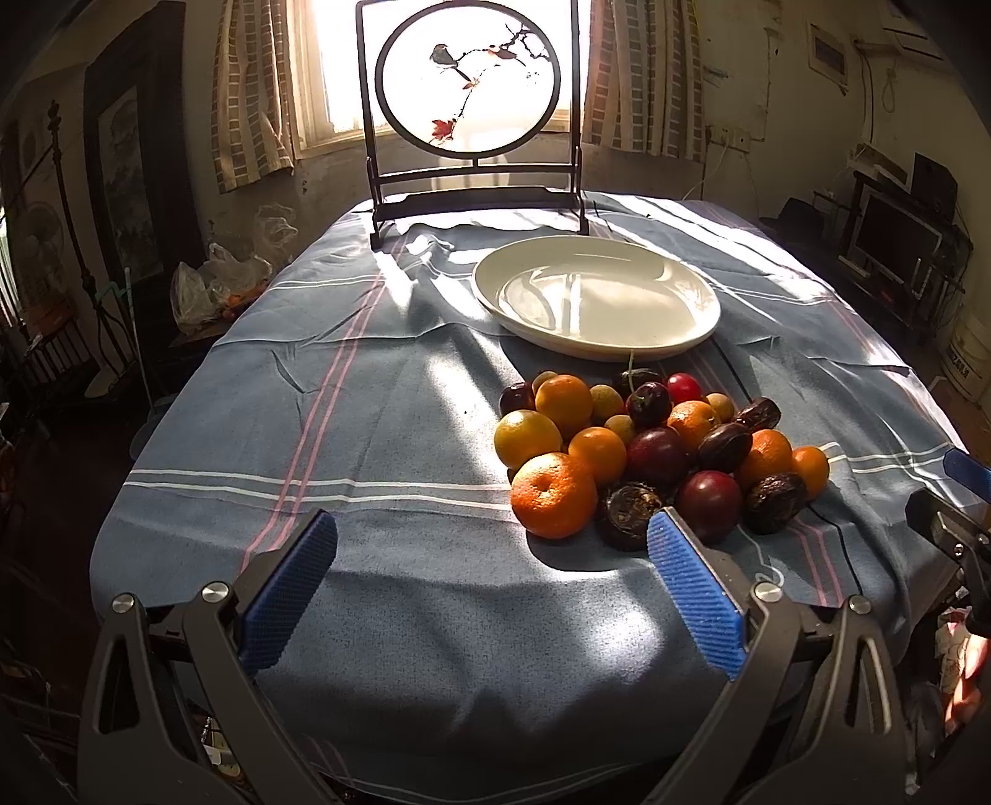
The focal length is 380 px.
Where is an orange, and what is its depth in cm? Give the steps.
Pixel: (552, 493)
Edges: (515, 514), (592, 476)
Apparent span = sqrt((592 - 515)^2 + (514 - 476)^2) = 86 px
Actual span: about 4.4 cm
Distance = focal length * actual span / apparent span = 380 * 4.4 / 86 = 19.4 cm
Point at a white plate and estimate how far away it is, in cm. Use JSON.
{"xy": [573, 295], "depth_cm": 39.3}
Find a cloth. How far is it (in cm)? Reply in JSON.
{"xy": [459, 661], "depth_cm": 14.1}
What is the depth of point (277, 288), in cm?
43.7
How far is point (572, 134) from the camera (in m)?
0.515
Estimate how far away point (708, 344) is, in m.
0.323
